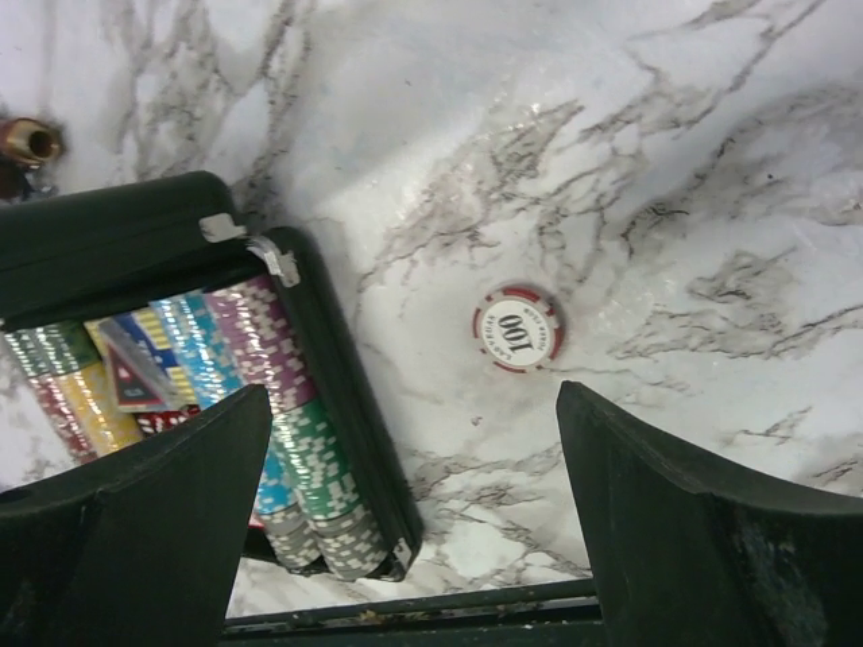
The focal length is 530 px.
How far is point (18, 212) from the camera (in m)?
0.16
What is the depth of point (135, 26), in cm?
26.2
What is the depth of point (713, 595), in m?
0.07
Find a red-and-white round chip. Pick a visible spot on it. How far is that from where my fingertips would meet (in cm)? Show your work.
Where the fingertips would meet: at (413, 396), depth ≈ 14.9 cm
Red-and-white round chip: at (517, 324), depth ≈ 23.0 cm
Forward = object depth − fingertip depth = 23.0 − 14.9 = 8.1 cm
Right of the fingertips ≈ 4.2 cm
Down from the fingertips ≈ -2.1 cm
Total distance = √(forward² + right² + down²) = √(8.1² + 4.2² + (-2.1)²) = 9.4 cm
